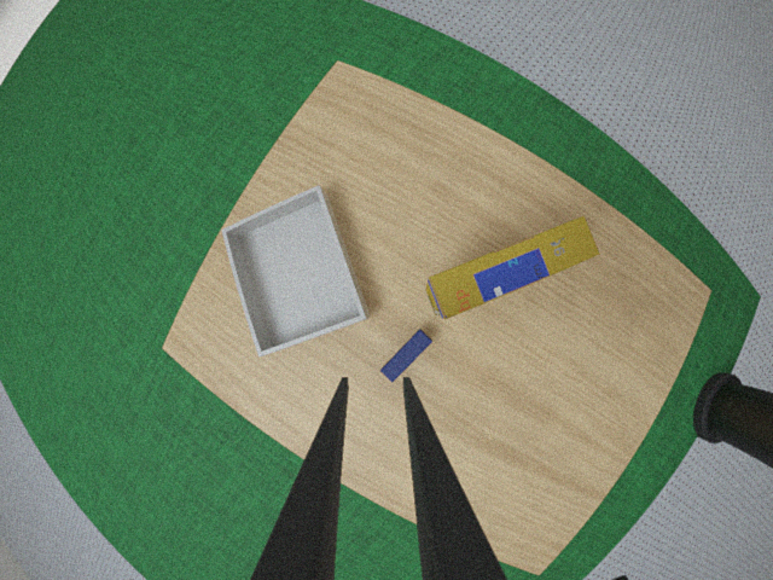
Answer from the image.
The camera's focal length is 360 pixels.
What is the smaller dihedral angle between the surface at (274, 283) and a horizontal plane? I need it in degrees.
0 degrees.
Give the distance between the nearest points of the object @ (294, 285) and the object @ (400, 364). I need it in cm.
4.1cm.
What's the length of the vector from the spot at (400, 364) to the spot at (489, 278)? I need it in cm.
14.7cm.
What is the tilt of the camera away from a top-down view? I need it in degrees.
6 degrees.
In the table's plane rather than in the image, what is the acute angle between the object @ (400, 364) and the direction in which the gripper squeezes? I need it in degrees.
46 degrees.
